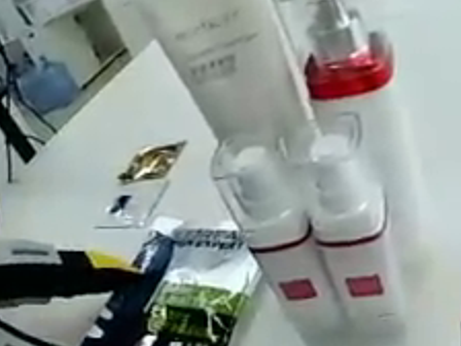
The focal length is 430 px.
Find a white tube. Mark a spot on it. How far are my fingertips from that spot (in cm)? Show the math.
Where the fingertips would meet: at (247, 299), depth ≈ 12.8 cm
White tube: at (208, 15), depth ≈ 18.4 cm
Ahead = object depth − fingertip depth = 18.4 − 12.8 = 5.6 cm
Right of the fingertips ≈ -1.2 cm
Down from the fingertips ≈ -10.2 cm
Straight-line distance = √(ahead² + right² + down²) = √(5.6² + (-1.2)² + (-10.2)²) = 11.7 cm
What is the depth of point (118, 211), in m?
0.407
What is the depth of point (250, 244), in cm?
17.3
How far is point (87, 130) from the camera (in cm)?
64.4
